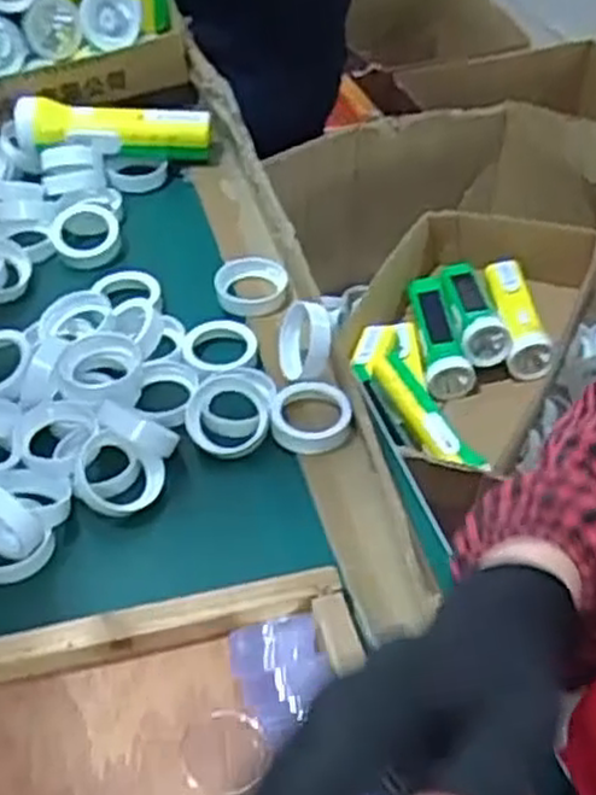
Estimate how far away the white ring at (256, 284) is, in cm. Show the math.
Endpoints: (213, 284), (289, 284)
Actual size ≈ 5.8 cm
Size in pixels = 289 - 213 = 76 px
Focal length ≈ 870 px
Distance = focal length * actual size / size in pixels = 870 * 5.8 / 76 = 66.4 cm
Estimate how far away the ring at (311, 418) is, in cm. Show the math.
Endpoints: (270, 418), (353, 418)
Actual size ≈ 5.5 cm
Size in pixels = 353 - 270 = 83 px
Distance = focal length * actual size / size in pixels = 870 * 5.5 / 83 = 57.7 cm
